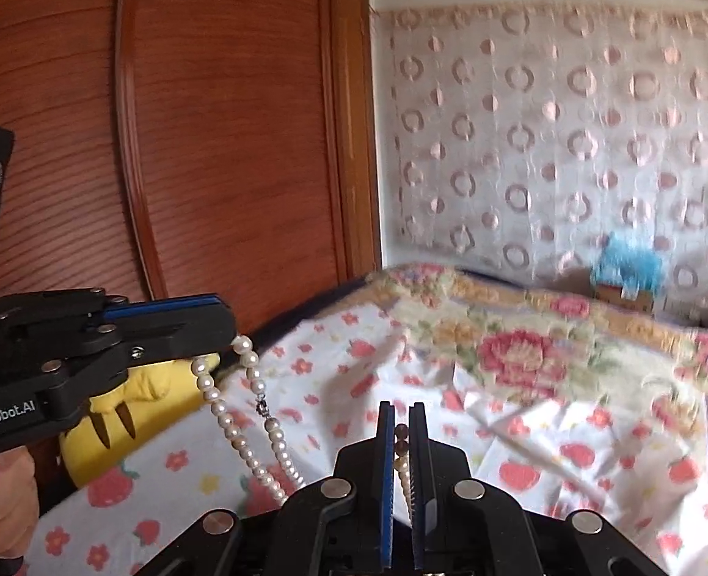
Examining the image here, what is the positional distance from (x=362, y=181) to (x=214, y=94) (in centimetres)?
141.6

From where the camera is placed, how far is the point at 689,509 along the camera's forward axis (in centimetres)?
32.4

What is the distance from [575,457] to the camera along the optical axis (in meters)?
0.599

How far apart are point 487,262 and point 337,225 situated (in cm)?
107.3

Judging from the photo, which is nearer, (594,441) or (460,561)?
(460,561)

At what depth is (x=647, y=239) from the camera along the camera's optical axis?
1.425 metres

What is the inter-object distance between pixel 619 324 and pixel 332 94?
123.0 centimetres

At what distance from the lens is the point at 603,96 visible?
4.329 ft

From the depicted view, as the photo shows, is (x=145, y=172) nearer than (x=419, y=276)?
Yes

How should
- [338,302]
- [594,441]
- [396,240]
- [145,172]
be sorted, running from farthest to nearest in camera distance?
[396,240]
[338,302]
[145,172]
[594,441]

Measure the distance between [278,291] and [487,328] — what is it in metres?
0.676

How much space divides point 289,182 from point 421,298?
58.7 centimetres

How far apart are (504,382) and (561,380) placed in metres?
0.157

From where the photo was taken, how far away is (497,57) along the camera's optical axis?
157.5 centimetres

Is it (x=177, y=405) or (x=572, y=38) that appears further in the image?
(x=572, y=38)

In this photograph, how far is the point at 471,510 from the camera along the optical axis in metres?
0.068

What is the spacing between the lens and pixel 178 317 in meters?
0.126

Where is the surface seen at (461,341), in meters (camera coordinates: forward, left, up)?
(1.063, -0.314, -0.155)

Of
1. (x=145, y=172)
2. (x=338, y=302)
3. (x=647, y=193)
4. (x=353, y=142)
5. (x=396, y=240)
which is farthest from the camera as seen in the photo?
(x=396, y=240)

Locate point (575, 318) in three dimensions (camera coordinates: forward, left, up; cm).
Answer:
(106.8, -71.3, -8.8)

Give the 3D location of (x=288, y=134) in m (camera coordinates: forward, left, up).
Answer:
(1.112, 0.215, 0.485)

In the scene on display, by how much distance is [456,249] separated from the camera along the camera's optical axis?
2160mm

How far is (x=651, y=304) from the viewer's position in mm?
1300
